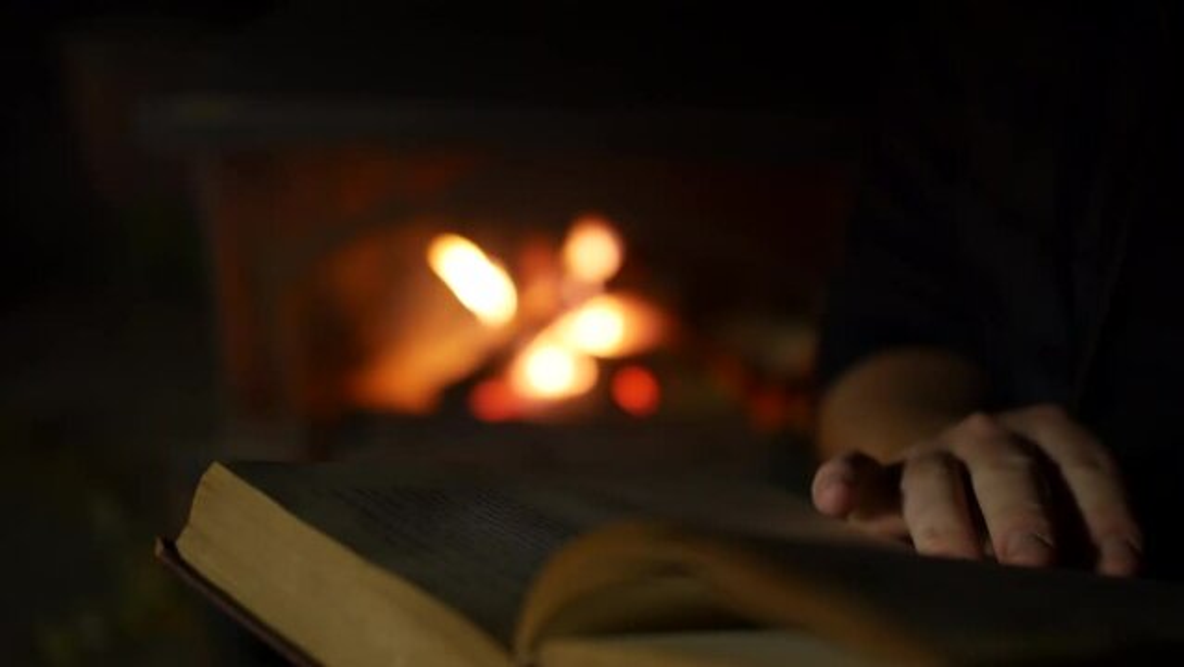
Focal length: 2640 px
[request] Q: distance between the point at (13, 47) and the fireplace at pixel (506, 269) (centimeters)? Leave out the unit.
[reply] 152
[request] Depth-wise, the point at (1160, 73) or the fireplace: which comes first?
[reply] point at (1160, 73)
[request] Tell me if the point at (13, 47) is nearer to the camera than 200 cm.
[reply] No.
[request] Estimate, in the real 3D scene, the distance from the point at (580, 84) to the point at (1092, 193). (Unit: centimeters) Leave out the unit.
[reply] 93
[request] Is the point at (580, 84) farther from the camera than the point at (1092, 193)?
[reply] Yes.
